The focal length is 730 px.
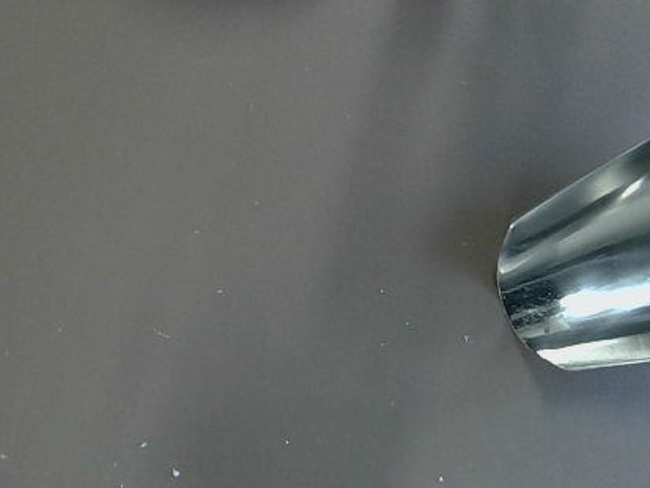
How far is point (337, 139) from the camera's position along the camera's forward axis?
0.343 m

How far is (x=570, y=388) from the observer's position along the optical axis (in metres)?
0.311

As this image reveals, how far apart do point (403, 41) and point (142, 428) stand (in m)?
0.215

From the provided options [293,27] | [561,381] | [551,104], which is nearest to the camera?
[561,381]

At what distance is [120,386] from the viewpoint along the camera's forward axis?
1.107ft

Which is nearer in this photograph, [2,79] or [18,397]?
[18,397]

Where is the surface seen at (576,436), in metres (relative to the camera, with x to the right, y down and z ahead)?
(0.110, 0.084, 0.307)

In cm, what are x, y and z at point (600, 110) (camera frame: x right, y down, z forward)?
(12.7, -6.2, 32.9)

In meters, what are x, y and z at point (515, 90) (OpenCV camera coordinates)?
(0.089, -0.072, 0.336)

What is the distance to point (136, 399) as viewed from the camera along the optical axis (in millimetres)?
335

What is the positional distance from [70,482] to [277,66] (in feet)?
0.696

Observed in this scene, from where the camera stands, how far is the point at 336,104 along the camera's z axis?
34.6 cm

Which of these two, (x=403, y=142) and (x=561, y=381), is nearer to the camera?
(x=561, y=381)

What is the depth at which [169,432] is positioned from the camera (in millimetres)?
331

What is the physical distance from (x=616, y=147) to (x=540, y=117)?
37mm

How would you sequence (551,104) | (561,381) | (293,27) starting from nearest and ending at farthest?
1. (561,381)
2. (551,104)
3. (293,27)

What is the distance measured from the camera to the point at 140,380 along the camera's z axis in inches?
13.25

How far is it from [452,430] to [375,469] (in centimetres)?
3.8

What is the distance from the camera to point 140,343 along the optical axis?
33.9 centimetres

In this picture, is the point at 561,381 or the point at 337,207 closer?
the point at 561,381

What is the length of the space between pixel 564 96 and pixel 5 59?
10.55 inches

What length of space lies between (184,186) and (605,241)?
192mm

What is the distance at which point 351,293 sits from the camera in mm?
330
